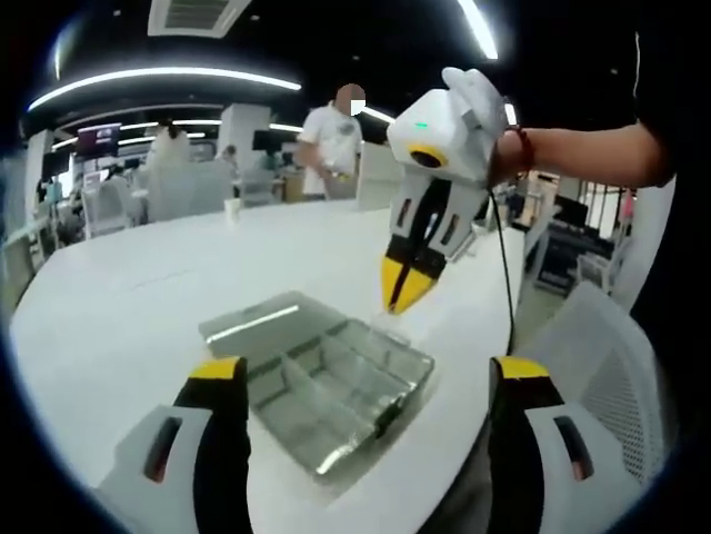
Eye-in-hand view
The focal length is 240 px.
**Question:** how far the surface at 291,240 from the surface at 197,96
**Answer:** 5023 mm.

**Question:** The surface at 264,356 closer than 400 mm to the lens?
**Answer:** Yes.

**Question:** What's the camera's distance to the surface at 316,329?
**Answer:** 289 mm.

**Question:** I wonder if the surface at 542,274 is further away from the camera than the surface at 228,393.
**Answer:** Yes.

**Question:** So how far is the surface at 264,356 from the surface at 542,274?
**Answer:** 3426 mm.

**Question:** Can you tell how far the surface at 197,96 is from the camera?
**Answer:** 2924 mm.

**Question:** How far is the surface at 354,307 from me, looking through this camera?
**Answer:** 385 mm.

